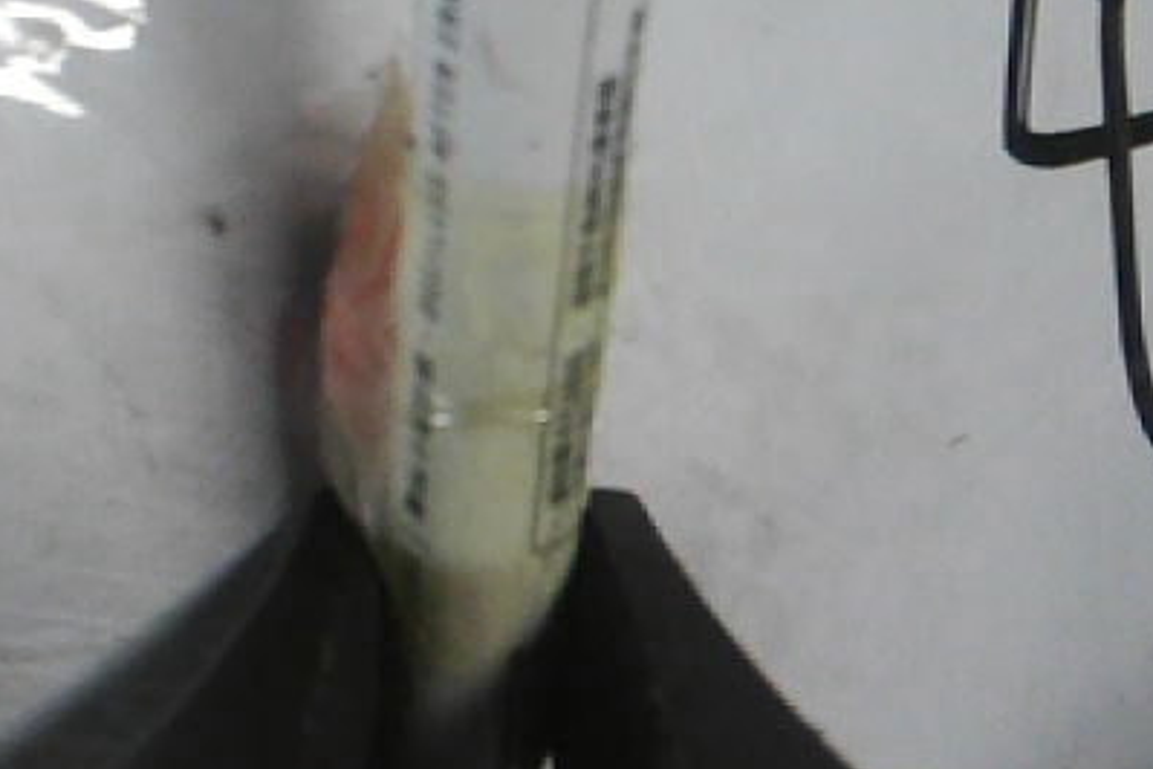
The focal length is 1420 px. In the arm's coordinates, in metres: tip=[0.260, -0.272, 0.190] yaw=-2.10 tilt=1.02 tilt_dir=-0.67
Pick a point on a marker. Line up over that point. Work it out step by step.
Marker: at (518, 134)
Where the gripper would land: (474, 595)
Offset right in the image: about -0.009 m, ignoring height (the point only appears right of the landing spot because of the viewpoint)
Offset up in the image: about 0.012 m
Image right, in the arm's axes = (cos(yaw), sin(yaw)) = (cos(-2.10), sin(-2.10)) = (-0.505, -0.863)
Image up, in the arm's axes = (-sin(yaw), cos(yaw)) = (0.863, -0.505)
Move = offset right * image right + offset up * image up = -0.009 * (-0.505, -0.863) + 0.012 * (0.863, -0.505) = (0.015, 0.002) m
Goal = tip + move = (0.260, -0.272) + (0.015, 0.002) = (0.275, -0.270) m
Length of the move = sqrt(0.015^2 + 0.002^2) = 0.015 m
Lined up before moving (within 0.02 m)? 0.015 < 0.02, so yes
